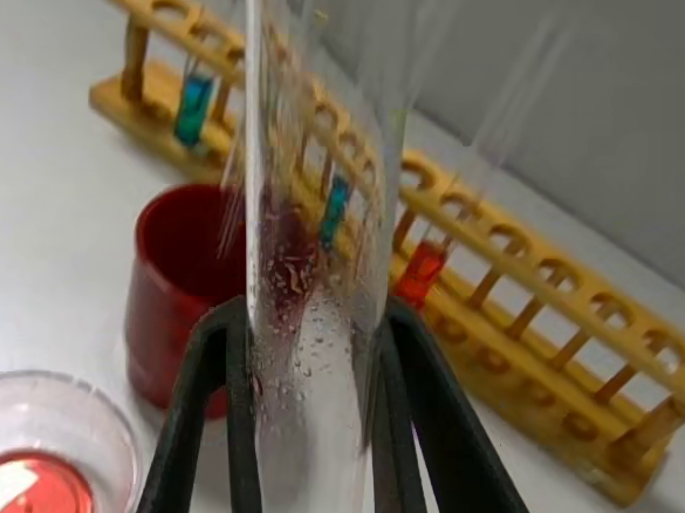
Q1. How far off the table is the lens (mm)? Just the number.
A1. 310

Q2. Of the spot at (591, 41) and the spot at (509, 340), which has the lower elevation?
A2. spot at (509, 340)

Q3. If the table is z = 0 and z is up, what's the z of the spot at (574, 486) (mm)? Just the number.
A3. 0

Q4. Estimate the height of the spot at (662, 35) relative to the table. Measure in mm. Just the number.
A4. 137

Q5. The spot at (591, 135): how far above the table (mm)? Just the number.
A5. 60

